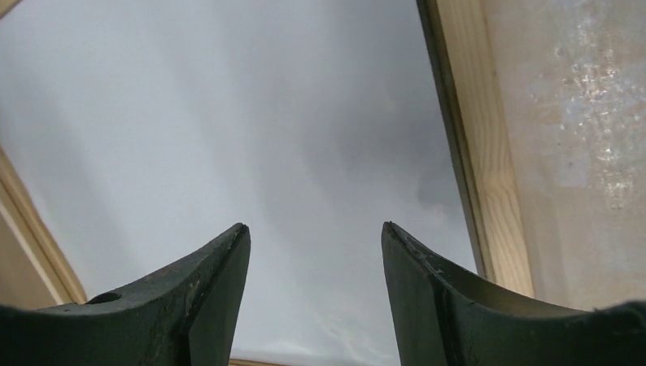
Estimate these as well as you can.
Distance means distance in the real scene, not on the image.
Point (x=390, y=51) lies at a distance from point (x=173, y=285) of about 5.1 inches.
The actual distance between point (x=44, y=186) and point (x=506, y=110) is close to 15.0 inches.
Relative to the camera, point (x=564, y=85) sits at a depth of 5.3 inches.
